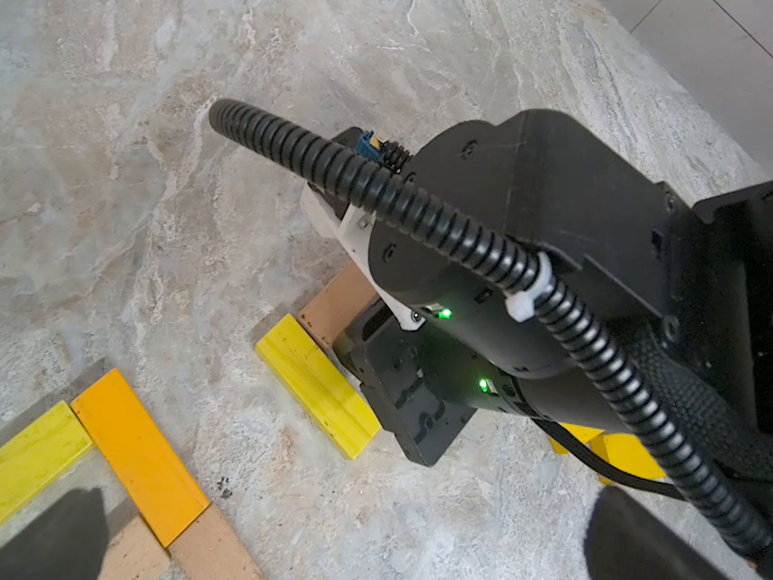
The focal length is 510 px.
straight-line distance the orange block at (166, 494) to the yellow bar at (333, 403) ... 103mm
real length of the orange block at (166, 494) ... 88mm
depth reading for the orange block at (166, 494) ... 271mm
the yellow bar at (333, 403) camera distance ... 316mm
